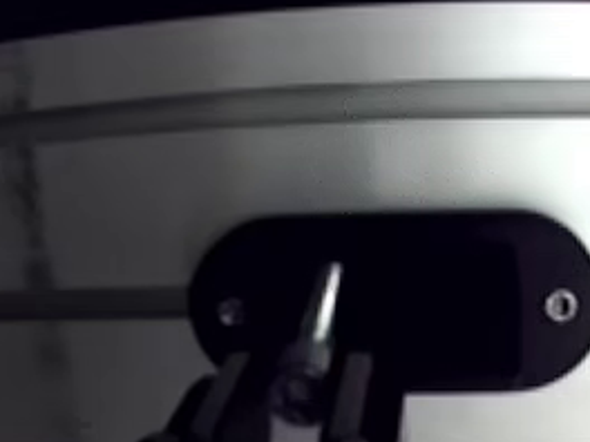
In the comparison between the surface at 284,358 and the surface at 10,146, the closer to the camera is the surface at 284,358.
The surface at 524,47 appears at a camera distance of 8 inches.
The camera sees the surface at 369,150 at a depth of 8 inches.
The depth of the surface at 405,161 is 8 inches.
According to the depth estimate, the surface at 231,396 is 6 inches from the camera.
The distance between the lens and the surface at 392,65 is 8 inches.
